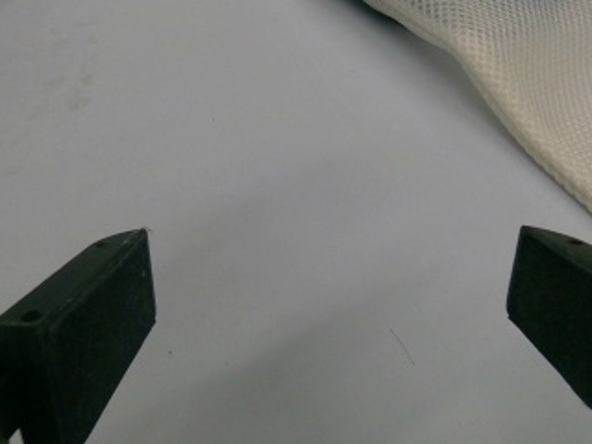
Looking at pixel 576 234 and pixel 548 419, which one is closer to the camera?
pixel 548 419

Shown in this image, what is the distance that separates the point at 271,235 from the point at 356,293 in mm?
43

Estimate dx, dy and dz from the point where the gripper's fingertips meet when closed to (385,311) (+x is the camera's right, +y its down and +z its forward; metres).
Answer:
(0.025, 0.025, 0.033)

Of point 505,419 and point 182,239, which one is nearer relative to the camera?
point 505,419

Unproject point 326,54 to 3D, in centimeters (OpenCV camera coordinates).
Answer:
(1.8, -10.1, 24.1)

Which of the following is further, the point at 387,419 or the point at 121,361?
the point at 387,419

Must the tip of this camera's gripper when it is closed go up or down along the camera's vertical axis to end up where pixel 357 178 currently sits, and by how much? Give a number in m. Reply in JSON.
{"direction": "up", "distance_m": 0.027}

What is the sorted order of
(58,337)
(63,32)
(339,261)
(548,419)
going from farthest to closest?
1. (63,32)
2. (339,261)
3. (548,419)
4. (58,337)

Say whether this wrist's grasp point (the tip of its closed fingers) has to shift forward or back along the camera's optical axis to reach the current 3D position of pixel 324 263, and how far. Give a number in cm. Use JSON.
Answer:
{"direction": "forward", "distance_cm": 4.6}

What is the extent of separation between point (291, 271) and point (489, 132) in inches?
4.77

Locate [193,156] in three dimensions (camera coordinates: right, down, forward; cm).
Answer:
(-5.1, -3.2, 19.7)

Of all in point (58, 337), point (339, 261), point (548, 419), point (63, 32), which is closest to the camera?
point (58, 337)

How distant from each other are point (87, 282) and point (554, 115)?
209 mm

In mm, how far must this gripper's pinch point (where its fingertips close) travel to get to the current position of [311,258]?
48

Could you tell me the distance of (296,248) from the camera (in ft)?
0.54

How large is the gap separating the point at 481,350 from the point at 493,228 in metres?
0.05

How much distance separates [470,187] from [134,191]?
0.15 metres

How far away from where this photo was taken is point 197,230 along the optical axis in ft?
0.56

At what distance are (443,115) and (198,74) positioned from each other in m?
0.14

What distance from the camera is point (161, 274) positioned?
16.0 cm

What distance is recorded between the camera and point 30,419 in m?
0.06

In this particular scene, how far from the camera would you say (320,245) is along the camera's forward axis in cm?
16.4

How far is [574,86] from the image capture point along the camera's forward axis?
20.4cm

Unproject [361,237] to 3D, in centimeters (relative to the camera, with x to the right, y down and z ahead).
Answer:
(2.7, 0.6, 16.6)

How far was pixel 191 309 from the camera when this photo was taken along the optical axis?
0.494 ft

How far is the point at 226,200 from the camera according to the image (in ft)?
0.59

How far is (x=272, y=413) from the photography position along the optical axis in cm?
12.9
